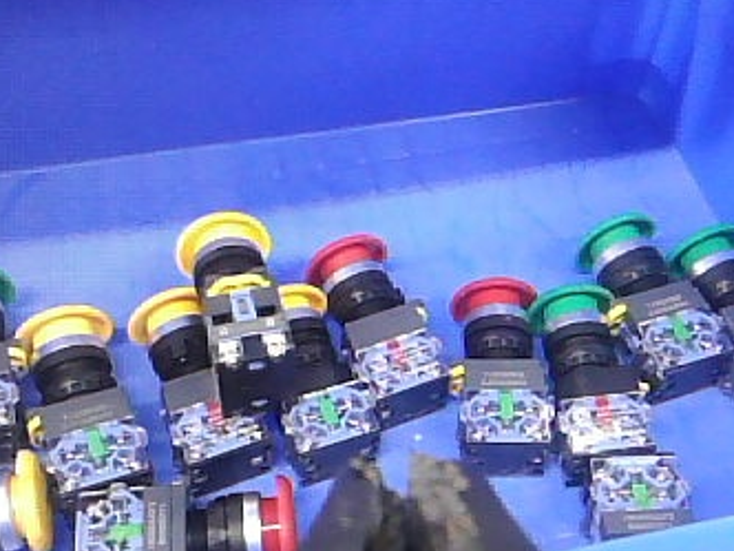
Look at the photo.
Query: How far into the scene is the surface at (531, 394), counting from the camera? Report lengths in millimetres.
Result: 420
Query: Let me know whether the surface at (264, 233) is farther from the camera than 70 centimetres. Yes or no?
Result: no
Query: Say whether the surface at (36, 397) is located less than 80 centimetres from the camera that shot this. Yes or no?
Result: yes
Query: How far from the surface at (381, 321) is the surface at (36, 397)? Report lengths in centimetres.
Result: 13.9
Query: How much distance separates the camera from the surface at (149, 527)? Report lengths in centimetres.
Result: 38.2
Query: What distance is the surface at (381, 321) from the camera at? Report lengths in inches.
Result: 17.5
